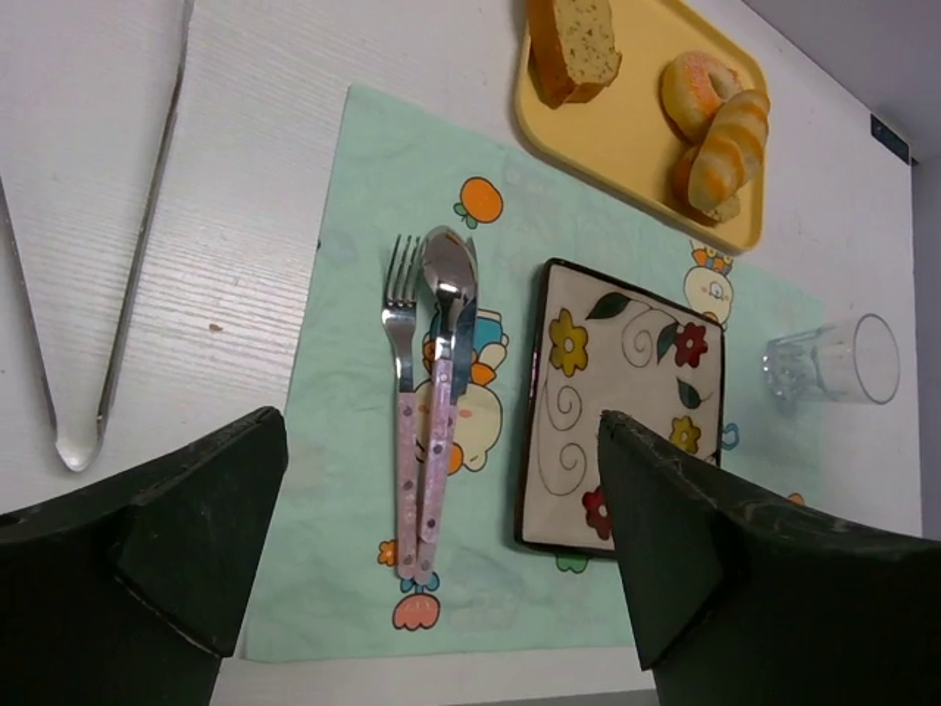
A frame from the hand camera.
If the tray seen at (615, 138) stays perfectly still, does the gripper have to move to the right to line up with it?
Answer:
Yes
Identify which of the bread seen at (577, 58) and the flowered square plate seen at (615, 346) is farther from the gripper's fingertips.
Answer:
The bread
which way does the flowered square plate seen at (615, 346) move in the image to get to the tray seen at (615, 138), up or down?
Answer:
Up
